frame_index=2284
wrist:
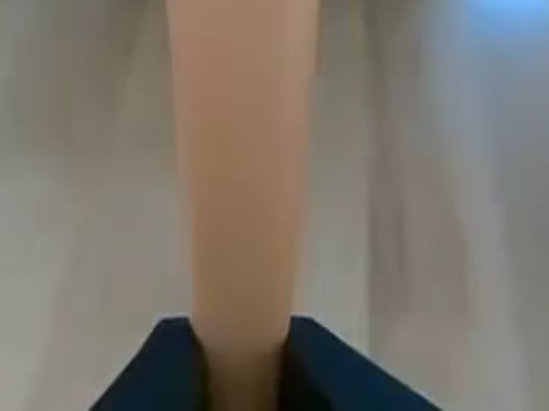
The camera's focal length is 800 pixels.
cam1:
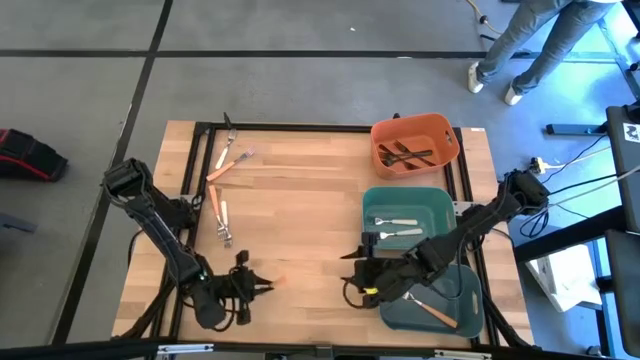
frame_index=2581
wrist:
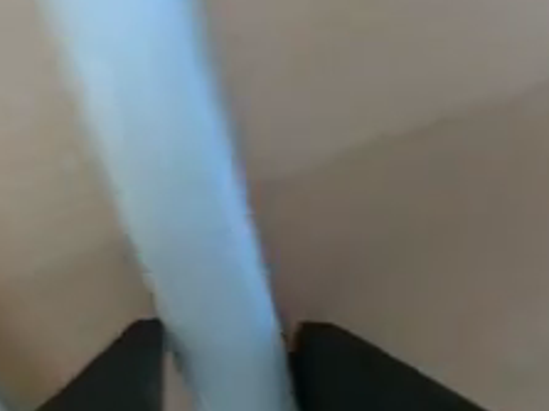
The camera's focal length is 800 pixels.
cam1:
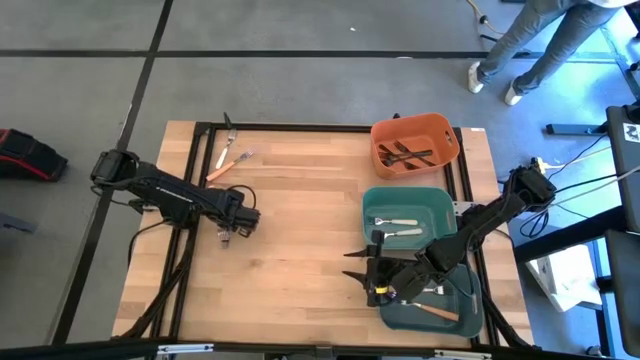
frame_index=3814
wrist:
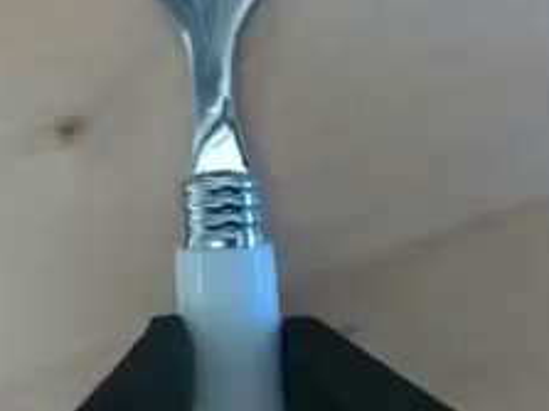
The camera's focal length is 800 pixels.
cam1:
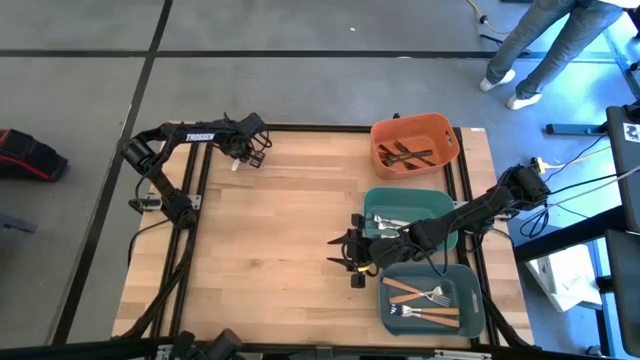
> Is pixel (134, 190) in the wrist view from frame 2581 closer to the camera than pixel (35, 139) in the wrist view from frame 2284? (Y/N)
Y
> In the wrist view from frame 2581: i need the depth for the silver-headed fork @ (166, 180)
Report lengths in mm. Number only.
102
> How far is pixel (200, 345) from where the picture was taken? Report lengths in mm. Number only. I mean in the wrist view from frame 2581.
105
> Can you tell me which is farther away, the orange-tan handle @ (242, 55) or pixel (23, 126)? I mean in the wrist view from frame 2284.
pixel (23, 126)
